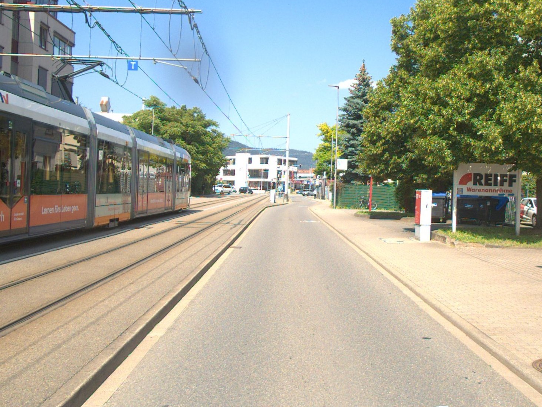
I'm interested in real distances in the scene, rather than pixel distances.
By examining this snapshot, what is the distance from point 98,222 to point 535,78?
41.1 ft

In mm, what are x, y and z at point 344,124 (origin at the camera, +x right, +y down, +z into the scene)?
(6878, -7012, 55740)

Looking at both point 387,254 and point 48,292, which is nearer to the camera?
point 48,292

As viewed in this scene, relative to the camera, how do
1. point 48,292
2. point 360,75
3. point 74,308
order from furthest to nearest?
point 360,75, point 48,292, point 74,308

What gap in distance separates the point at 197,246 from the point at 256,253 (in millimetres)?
1421

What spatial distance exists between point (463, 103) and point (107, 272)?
46.9 ft

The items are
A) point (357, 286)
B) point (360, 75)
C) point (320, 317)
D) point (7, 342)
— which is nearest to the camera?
point (7, 342)

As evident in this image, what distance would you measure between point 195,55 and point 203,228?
17.9 feet

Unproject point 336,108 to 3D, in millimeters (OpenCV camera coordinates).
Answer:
(5136, -7089, 46488)

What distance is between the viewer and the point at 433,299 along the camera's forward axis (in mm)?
8344

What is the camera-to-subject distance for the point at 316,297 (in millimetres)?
8754

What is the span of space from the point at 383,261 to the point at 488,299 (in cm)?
456

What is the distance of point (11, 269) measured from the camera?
944cm

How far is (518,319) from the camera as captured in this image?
7.09 metres

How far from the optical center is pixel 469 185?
19065 millimetres

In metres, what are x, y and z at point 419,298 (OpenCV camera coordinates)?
(2.19, 1.33, 8.74)

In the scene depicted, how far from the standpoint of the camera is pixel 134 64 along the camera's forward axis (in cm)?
1915

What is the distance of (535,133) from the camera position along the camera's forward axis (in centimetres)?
1530

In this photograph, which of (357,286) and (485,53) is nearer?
(357,286)

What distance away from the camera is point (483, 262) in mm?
12535

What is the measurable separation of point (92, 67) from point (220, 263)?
9588 millimetres

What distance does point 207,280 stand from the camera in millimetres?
10167

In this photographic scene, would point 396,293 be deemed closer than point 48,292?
No
